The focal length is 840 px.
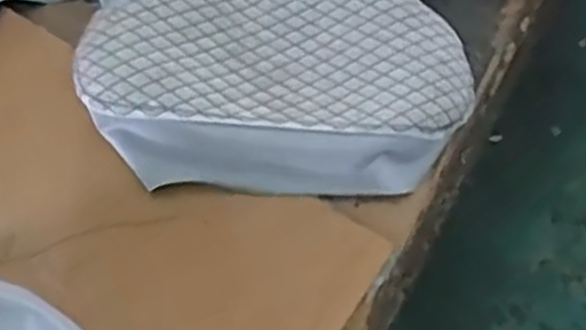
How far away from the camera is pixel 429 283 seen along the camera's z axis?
1399mm

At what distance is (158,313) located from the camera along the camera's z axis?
66.3cm

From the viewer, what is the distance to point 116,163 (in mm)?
694

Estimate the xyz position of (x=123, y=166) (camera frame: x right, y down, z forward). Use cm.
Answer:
(-14.1, 0.1, 69.2)

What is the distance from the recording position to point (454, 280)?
4.593 ft

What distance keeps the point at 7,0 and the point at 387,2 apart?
345 mm

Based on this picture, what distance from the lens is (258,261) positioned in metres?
0.679

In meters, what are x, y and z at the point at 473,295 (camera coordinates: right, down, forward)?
(0.300, 0.216, 1.394)

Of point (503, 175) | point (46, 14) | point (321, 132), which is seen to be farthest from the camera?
point (503, 175)

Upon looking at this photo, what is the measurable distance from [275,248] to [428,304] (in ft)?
2.495

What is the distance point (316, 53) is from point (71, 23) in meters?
0.249

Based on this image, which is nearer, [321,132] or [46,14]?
[321,132]

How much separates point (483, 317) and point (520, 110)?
1.244 feet

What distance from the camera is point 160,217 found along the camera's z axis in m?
0.683

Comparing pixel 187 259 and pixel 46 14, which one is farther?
pixel 46 14

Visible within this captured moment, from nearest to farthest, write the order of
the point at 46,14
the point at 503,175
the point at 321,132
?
the point at 321,132
the point at 46,14
the point at 503,175

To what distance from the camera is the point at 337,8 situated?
71.4 cm

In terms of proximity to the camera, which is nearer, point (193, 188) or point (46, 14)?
point (193, 188)

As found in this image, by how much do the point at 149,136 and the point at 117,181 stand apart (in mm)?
53

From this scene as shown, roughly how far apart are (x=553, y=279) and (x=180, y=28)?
0.942 metres

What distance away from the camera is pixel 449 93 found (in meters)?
0.680

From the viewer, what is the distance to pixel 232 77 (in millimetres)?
688

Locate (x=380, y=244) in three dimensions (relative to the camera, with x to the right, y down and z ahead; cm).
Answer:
(7.0, 6.3, 66.7)
